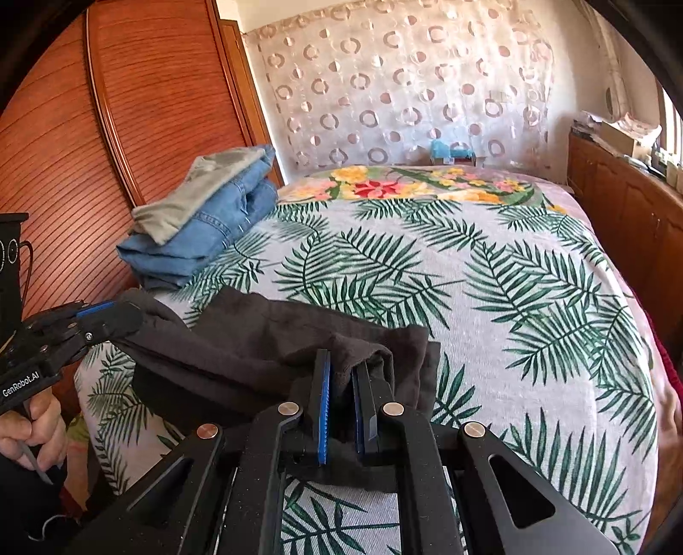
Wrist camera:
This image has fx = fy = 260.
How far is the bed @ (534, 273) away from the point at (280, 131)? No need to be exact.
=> 2364 mm.
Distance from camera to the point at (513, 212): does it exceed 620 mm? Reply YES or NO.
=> NO.
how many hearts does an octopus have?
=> three
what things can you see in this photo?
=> there's a bed, a dark cloth, a stack of folded clothes, a curtain, wooden cabinets, black grippers and part of a hand.
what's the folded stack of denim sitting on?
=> the bed
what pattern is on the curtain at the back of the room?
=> it has rings and dots in brownish tones on a pale background.
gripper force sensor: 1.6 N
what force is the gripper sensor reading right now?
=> 1.6 N
